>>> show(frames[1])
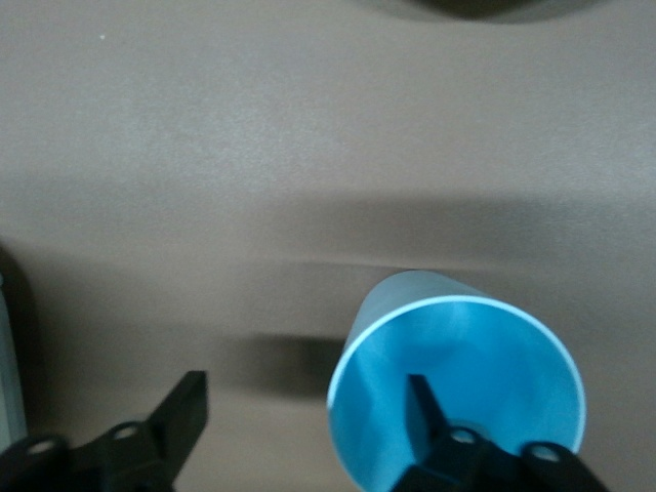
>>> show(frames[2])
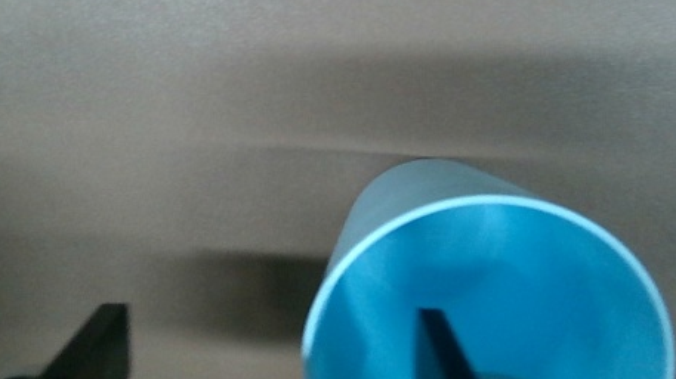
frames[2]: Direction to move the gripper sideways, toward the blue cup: right.
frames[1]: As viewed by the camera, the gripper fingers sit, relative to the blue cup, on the left.
